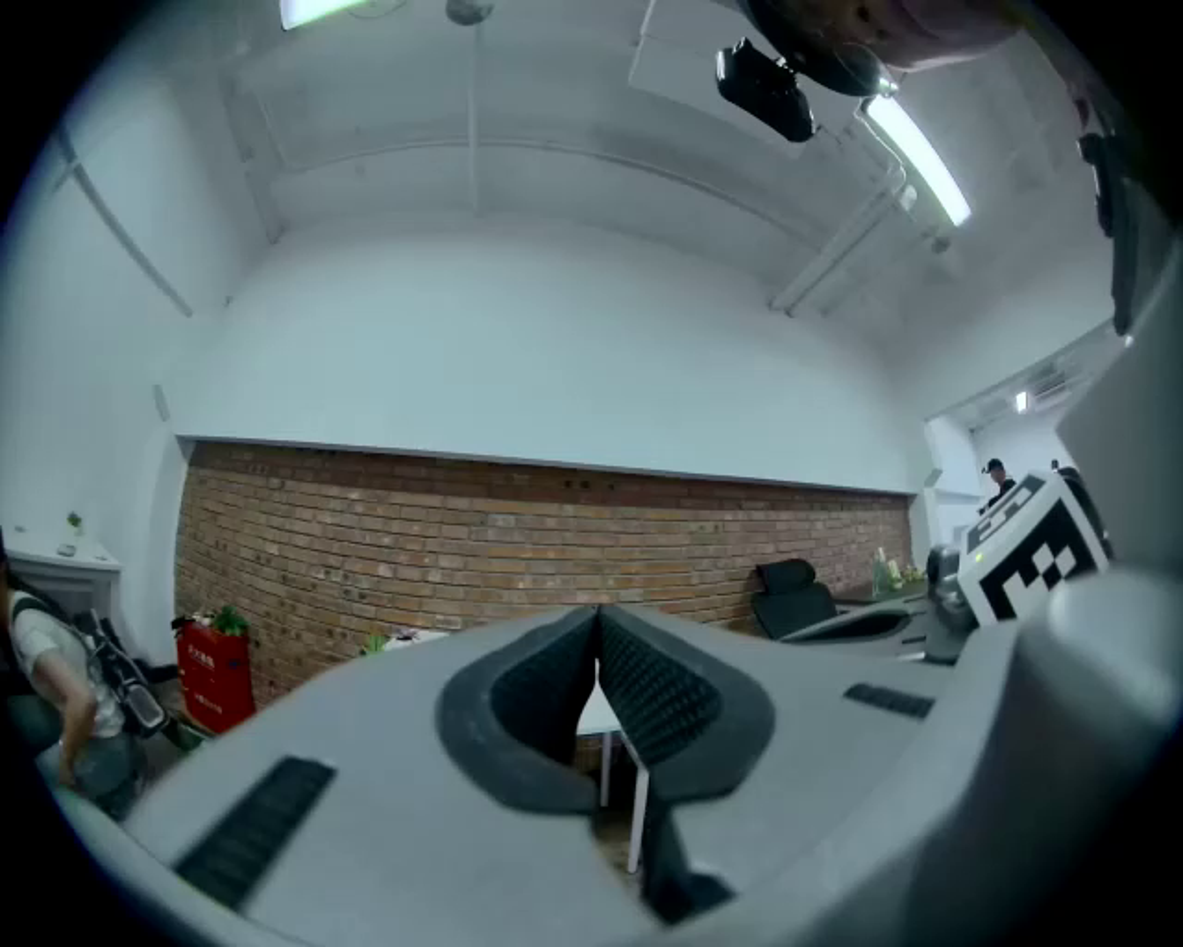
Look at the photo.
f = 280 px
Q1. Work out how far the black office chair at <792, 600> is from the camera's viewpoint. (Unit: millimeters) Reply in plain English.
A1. 1071 millimeters.

